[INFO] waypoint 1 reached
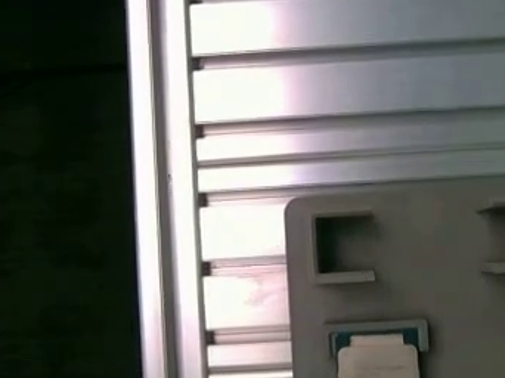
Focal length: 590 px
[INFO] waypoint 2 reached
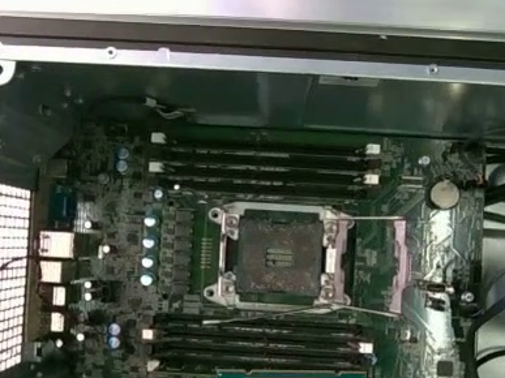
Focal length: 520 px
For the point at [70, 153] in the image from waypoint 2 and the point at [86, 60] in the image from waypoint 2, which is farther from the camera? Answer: point at [70, 153] in the image from waypoint 2
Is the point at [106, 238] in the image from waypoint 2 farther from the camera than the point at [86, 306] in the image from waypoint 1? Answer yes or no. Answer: no
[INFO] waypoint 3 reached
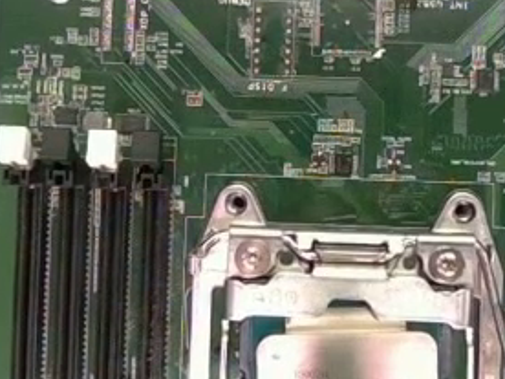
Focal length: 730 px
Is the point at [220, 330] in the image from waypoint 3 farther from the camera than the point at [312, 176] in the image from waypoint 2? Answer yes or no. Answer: no
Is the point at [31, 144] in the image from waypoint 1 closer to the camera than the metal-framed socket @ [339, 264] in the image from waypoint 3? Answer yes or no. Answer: no
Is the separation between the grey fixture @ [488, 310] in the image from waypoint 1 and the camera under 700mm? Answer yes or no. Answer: yes
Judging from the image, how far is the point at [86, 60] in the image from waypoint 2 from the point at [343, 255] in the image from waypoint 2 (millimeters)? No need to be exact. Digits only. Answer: 212
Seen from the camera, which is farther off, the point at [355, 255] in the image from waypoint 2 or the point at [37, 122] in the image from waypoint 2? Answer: point at [355, 255] in the image from waypoint 2
